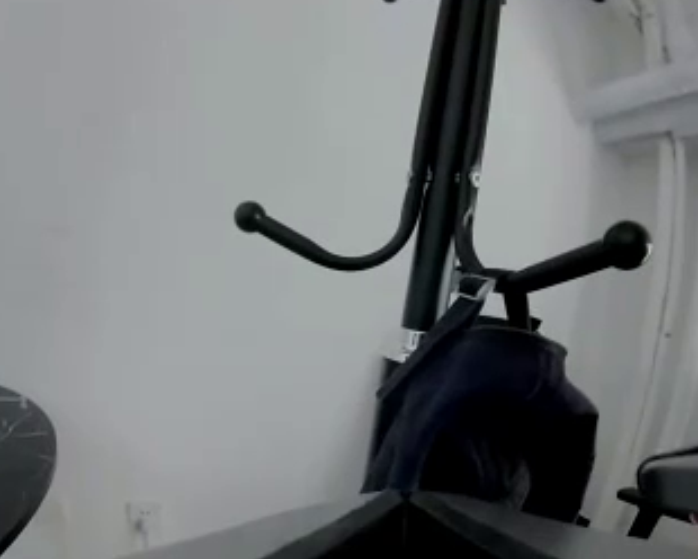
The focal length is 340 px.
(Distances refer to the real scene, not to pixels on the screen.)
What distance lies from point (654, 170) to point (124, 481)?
2.26 metres

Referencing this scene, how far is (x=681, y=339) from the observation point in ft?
3.03

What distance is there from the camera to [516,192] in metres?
1.12

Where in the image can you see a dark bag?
(480, 409)

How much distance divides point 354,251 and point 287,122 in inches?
14.40

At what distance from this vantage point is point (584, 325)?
1297mm

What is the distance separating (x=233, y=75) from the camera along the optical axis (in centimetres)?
77.8

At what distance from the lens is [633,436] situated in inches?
38.41

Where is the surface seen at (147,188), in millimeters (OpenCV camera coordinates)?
(-449, -209, 721)

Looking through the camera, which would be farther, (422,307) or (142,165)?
(142,165)

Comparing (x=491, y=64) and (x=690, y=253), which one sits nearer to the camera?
(x=491, y=64)

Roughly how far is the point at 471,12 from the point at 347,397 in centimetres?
86.2

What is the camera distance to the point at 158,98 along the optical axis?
719mm

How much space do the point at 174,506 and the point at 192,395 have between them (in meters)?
0.31

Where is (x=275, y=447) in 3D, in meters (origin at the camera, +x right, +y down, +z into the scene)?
(-0.201, 0.431, 0.822)

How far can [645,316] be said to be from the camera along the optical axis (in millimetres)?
1055

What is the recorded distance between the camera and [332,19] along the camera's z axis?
860 mm

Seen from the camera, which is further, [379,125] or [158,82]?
[379,125]
